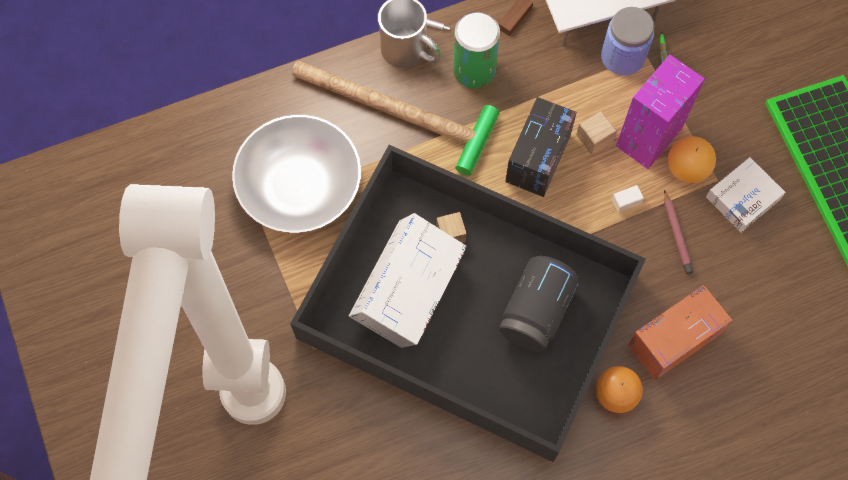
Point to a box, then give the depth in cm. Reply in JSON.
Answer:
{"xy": [745, 194], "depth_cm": 170.0}

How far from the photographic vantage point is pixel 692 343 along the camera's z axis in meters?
1.582

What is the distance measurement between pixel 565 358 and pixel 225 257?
51.4cm

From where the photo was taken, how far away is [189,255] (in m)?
1.068

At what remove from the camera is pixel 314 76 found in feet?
5.828

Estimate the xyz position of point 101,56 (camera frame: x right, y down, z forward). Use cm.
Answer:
(-75.6, -43.0, 272.4)

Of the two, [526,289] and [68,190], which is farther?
[68,190]

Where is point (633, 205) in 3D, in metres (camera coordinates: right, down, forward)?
(0.309, -0.051, 1.717)

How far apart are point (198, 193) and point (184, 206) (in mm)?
19

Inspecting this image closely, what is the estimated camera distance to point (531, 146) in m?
1.672

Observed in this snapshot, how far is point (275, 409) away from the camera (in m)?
1.592

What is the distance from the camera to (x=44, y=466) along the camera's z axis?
2388mm

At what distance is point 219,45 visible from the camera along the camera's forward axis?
273.3 cm

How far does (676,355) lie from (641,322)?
0.329 ft

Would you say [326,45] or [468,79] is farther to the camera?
[326,45]

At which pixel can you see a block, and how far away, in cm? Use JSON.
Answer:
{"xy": [627, 198], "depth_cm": 170.4}

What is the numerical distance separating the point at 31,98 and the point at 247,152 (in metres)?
1.174

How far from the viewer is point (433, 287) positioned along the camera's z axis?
5.290ft
